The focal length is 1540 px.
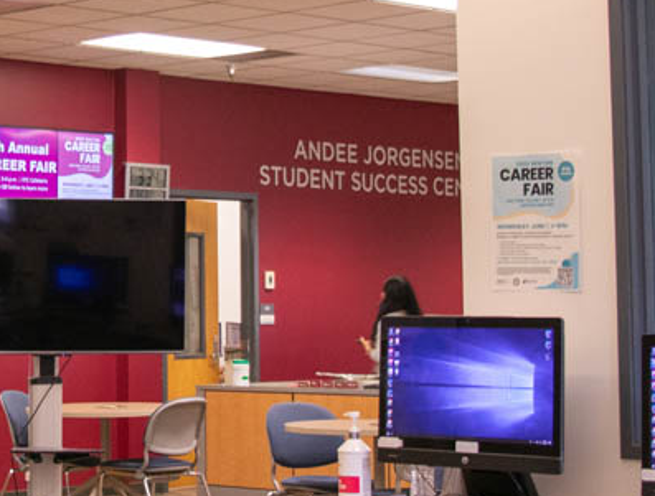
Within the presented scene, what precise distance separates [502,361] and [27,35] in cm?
703

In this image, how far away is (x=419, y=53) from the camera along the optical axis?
1166 centimetres

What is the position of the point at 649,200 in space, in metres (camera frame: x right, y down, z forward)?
(0.91, -0.14, 4.39)

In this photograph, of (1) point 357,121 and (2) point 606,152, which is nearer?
(2) point 606,152

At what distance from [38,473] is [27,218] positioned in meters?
1.21

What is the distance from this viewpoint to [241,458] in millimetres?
10598

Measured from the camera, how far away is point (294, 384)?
10.6 metres

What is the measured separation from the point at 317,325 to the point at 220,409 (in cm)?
258

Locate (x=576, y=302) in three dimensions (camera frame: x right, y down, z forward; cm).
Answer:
(72, 16, 447)

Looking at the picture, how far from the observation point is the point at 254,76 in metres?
12.5

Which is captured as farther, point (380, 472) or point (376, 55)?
point (376, 55)

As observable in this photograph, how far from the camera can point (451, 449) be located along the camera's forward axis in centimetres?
442

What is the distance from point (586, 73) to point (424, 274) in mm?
9632

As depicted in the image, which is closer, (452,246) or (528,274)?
(528,274)

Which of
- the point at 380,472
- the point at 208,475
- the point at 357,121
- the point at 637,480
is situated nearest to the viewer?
the point at 637,480

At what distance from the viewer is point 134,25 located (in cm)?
1039

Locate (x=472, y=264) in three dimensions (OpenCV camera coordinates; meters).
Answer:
(0.44, 0.05, 4.70)

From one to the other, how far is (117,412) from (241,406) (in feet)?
4.48

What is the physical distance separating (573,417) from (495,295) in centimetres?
44

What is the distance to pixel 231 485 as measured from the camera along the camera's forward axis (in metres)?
10.7

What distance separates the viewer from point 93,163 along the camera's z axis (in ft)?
38.5

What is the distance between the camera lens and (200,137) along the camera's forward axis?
12.4 m

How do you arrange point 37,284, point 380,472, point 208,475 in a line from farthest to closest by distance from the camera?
point 208,475 > point 380,472 > point 37,284
